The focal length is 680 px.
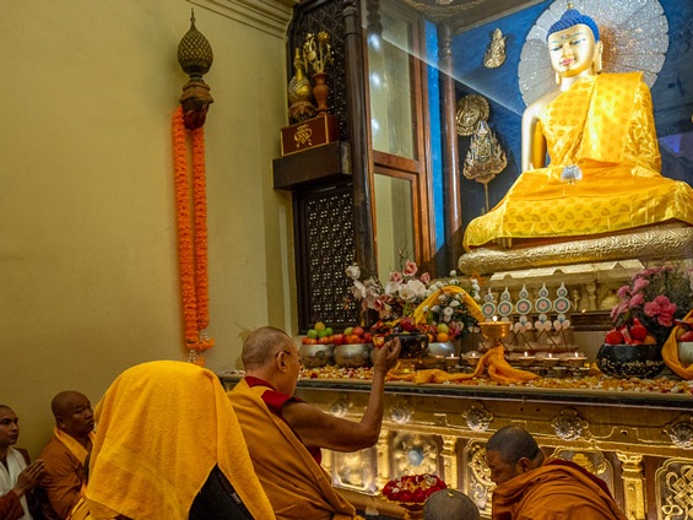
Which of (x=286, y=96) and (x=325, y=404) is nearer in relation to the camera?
(x=325, y=404)

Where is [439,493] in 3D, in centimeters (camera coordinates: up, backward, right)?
(-77, -223, 31)

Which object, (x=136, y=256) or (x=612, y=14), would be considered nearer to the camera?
(x=136, y=256)

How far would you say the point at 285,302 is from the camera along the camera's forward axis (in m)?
6.88

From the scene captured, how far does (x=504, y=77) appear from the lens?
729 cm

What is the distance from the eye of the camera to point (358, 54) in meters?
6.35

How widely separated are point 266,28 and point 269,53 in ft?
0.84

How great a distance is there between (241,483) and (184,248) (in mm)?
4121

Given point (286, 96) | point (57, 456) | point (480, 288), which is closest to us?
point (57, 456)

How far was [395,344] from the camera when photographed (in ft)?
9.29

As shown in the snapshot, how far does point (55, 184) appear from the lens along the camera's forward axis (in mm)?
5107

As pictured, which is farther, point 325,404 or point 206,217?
point 206,217

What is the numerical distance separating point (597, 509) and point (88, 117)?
470 centimetres

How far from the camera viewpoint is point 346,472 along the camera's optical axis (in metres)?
4.84

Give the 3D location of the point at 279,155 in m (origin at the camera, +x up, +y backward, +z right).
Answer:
(1.08, -6.96, -0.70)

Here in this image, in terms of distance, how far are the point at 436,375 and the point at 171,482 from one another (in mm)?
2763

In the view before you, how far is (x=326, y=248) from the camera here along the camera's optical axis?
666 centimetres

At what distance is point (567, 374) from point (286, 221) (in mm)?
3484

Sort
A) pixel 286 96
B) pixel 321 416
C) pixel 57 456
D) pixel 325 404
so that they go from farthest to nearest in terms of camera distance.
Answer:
pixel 286 96 > pixel 325 404 > pixel 57 456 > pixel 321 416

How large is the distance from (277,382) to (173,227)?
3.61 metres

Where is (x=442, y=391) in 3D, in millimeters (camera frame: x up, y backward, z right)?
(-823, -4218, 597)

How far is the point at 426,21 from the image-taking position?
723 cm

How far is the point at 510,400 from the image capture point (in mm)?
3909
